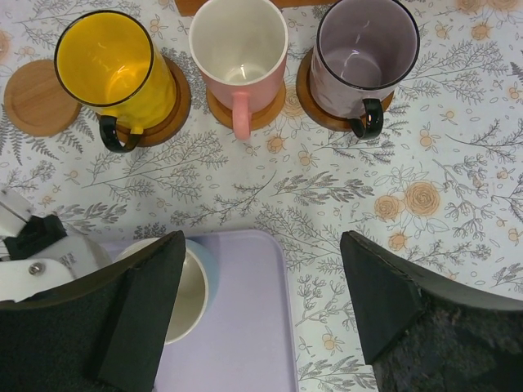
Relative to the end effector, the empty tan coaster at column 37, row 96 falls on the left.
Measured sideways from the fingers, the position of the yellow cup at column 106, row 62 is 6in to the left.
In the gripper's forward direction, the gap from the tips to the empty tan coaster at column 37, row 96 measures 10in.
